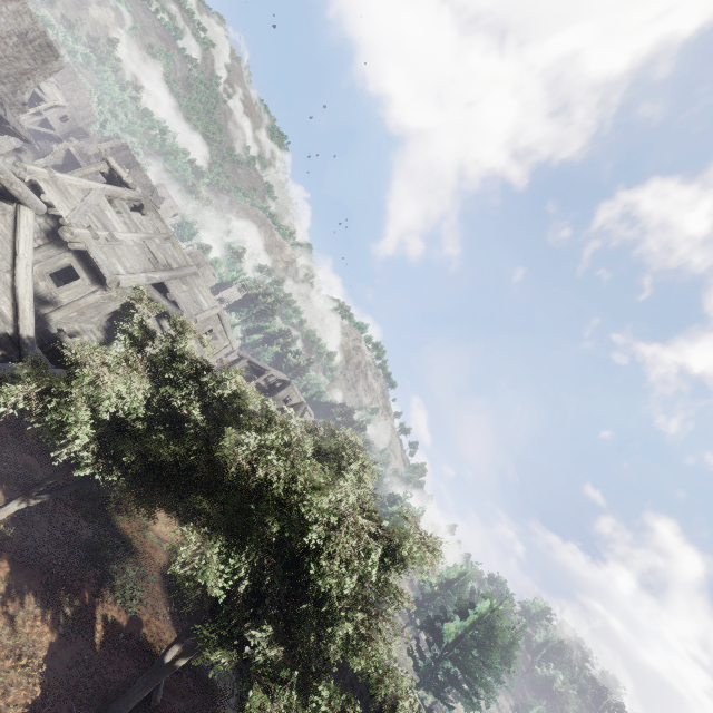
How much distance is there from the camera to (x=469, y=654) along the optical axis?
2330 cm

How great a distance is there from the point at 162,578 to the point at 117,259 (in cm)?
1322

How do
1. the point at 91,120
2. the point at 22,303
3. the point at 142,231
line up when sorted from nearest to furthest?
the point at 22,303 → the point at 142,231 → the point at 91,120

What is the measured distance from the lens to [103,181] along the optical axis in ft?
135

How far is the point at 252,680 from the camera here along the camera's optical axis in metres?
7.15

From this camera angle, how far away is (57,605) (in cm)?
928

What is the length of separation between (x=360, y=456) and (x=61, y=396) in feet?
25.2

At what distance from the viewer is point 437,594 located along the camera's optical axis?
40.5 m

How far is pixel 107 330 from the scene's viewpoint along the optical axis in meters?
18.7

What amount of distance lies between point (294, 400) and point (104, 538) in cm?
2695

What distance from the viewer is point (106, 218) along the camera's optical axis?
15703mm

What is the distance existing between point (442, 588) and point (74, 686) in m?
41.0

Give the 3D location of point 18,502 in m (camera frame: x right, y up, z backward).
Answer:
(-9.33, -4.04, -9.84)

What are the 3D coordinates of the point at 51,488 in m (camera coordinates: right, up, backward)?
(-11.16, -4.84, -13.06)

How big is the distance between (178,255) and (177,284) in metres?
2.32

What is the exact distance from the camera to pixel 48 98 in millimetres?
41250

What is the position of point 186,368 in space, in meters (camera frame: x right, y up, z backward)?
(-4.77, -0.33, -10.02)

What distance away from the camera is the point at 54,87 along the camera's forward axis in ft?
140

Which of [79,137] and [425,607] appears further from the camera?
[79,137]

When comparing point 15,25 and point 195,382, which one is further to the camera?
point 15,25

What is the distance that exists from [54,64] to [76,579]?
3613 cm

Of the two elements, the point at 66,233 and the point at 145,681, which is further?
the point at 66,233

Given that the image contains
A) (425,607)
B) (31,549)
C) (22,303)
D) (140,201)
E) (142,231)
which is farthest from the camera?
(425,607)
